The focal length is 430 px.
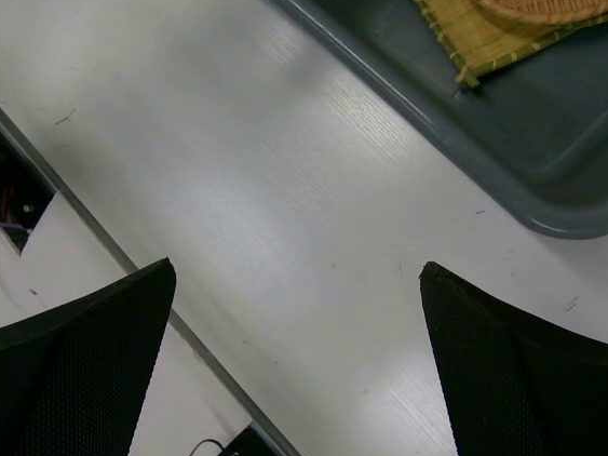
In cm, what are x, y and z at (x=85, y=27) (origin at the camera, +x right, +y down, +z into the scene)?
(-29.2, -26.8, 56.0)

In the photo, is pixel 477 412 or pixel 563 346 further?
pixel 477 412

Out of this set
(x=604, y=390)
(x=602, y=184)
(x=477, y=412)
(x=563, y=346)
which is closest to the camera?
(x=604, y=390)

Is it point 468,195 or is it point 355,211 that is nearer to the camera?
point 468,195

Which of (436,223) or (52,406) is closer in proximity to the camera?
(52,406)

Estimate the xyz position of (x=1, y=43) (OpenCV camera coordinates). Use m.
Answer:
(-0.443, -0.270, 0.616)

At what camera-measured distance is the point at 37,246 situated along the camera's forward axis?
620mm

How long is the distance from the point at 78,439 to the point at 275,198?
1.318ft

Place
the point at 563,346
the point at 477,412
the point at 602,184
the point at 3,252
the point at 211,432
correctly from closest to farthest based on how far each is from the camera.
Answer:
the point at 563,346, the point at 477,412, the point at 602,184, the point at 211,432, the point at 3,252

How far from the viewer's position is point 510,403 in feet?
0.264

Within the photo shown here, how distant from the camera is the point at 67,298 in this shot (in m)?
0.608

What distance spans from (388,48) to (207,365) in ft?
1.388

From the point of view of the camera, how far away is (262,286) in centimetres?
50.2

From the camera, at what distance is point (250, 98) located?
1.594 ft

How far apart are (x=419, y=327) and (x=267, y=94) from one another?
304mm

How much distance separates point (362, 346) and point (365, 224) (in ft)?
0.439

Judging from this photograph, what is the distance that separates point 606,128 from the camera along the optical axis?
0.356 meters

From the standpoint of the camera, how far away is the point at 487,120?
394 mm

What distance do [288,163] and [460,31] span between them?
8.54 inches

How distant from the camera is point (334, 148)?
456 mm

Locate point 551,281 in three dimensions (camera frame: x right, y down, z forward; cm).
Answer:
(23.4, 5.1, 39.4)

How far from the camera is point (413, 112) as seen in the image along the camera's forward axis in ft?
0.940

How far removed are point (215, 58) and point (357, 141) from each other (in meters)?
0.201
